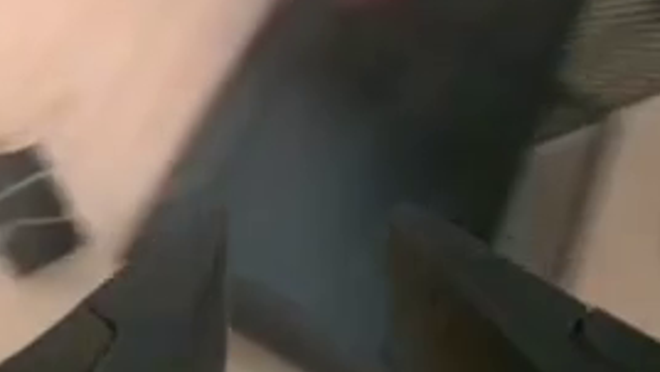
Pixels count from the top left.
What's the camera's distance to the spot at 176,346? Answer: ~67 millimeters
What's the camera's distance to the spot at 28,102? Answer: ~226 millimeters
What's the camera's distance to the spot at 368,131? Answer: ~271 millimeters
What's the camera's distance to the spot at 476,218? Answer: ~280 millimeters
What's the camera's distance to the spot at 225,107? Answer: ~252 millimeters
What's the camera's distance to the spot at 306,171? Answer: ~258 millimeters
